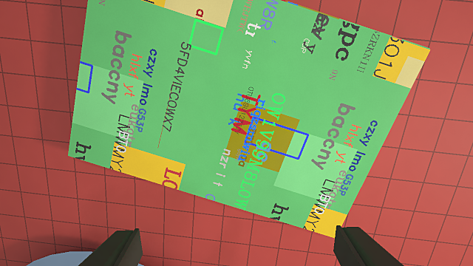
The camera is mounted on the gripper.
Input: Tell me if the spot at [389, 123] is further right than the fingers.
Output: Yes
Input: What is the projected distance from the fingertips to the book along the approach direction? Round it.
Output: 10 centimetres
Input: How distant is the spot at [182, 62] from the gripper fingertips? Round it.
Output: 13 centimetres
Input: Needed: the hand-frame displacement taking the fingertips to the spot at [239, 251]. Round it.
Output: Right 0 centimetres, down 11 centimetres, forward 12 centimetres
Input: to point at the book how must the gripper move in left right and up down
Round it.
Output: Right 0 centimetres, up 3 centimetres
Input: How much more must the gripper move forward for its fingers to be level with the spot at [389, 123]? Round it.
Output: 9 centimetres
